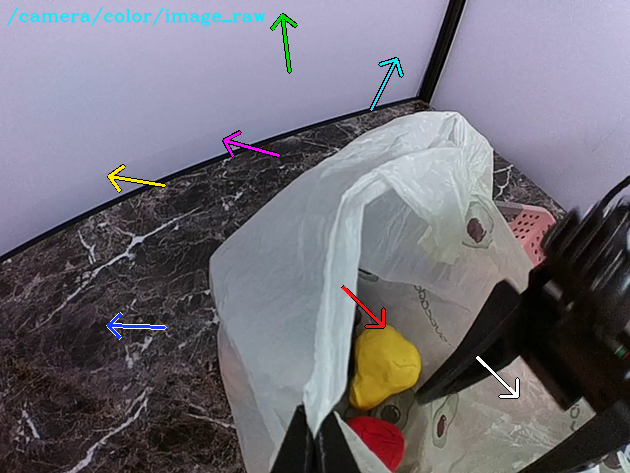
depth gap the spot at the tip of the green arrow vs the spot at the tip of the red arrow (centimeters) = 13.4
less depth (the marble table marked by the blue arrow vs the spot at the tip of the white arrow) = spot at the tip of the white arrow
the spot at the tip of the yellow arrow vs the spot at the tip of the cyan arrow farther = spot at the tip of the cyan arrow
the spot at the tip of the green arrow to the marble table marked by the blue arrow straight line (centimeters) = 49.8
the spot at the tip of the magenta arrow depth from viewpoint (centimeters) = 55.9
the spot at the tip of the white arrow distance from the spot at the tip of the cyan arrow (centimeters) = 72.2
